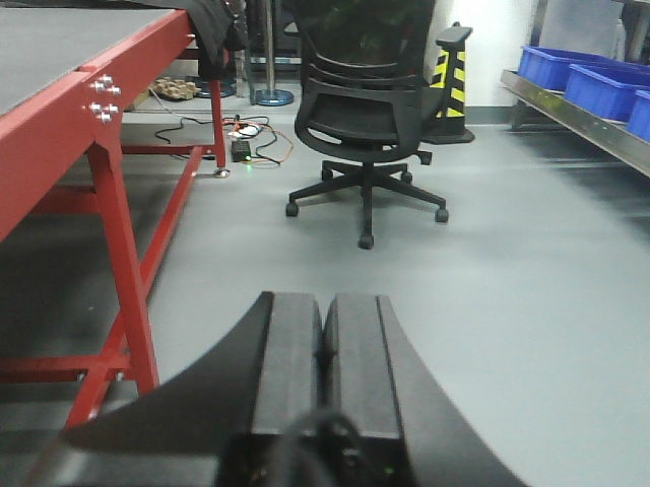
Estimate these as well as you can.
lens-to-pixel (x=592, y=370) distance: 4.3 ft
larger camera distance pixel (x=411, y=205) or pixel (x=550, y=293): Pixel (x=411, y=205)
pixel (x=205, y=234) depth (from camera): 6.1 ft
pixel (x=335, y=40) camera depth: 5.4 ft
pixel (x=18, y=15) camera range: 4.4 ft
depth of pixel (x=557, y=326): 4.8 ft
